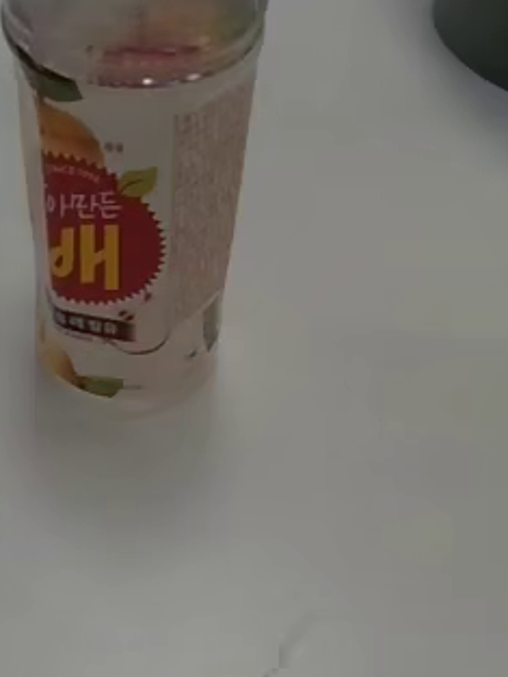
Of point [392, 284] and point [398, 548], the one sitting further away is point [392, 284].
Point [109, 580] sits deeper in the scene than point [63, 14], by 7.1 cm.
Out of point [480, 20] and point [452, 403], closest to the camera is point [452, 403].
